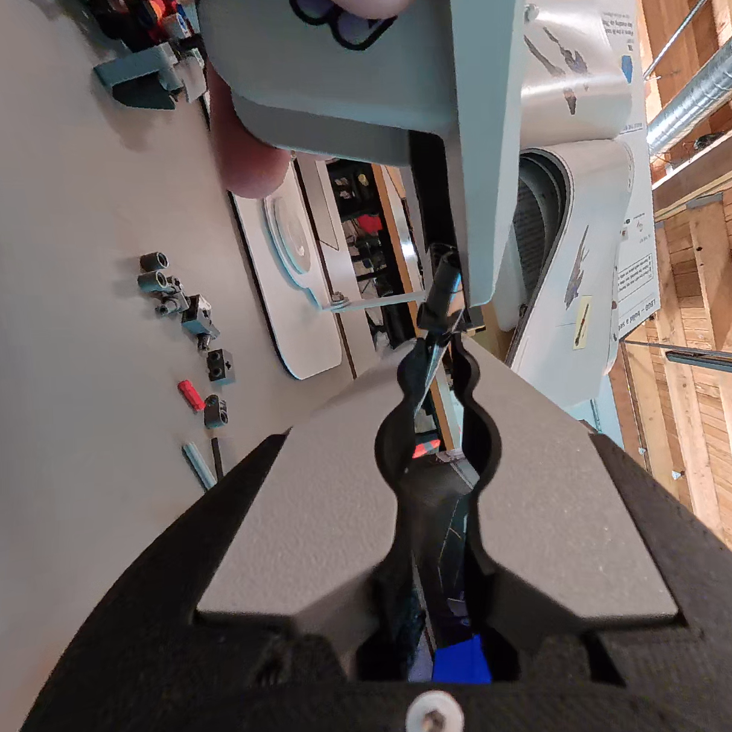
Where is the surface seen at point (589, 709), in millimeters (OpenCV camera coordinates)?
(24, 36, 46)

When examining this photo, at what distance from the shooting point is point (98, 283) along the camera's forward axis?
0.201m

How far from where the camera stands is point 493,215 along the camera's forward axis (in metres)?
0.106

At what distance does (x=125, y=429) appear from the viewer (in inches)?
7.54

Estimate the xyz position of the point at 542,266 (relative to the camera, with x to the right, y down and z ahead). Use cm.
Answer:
(13.9, -7.5, 35.5)

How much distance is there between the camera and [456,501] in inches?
23.50

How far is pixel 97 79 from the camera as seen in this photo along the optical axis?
23.8 centimetres

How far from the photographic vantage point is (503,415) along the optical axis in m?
0.096

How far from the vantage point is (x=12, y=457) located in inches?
5.87

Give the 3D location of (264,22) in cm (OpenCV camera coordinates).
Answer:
(-1.7, -6.4, 9.8)

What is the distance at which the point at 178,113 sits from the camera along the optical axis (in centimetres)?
30.4

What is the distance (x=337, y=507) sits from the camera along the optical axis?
3.12 inches
